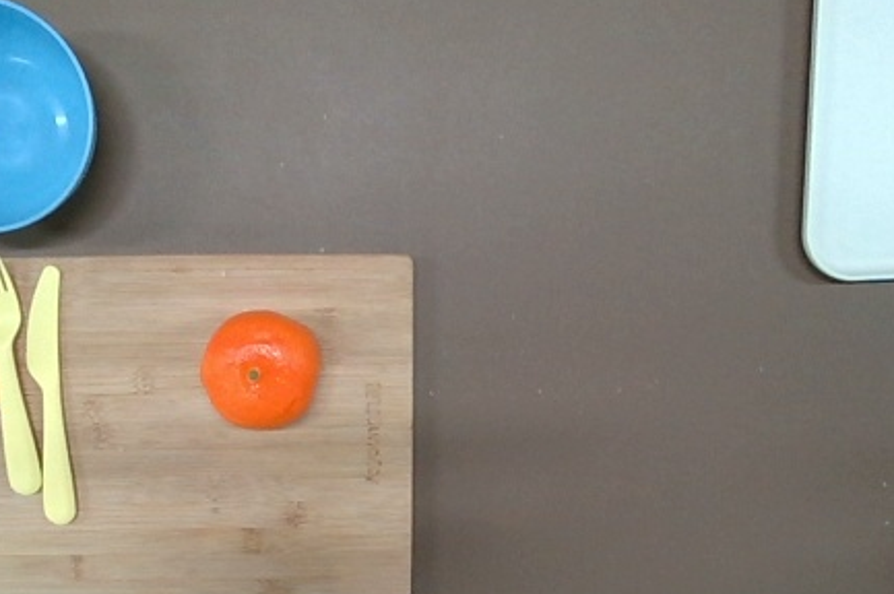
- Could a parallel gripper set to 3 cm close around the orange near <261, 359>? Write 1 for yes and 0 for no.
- 0
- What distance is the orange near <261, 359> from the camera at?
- about 0.478 m
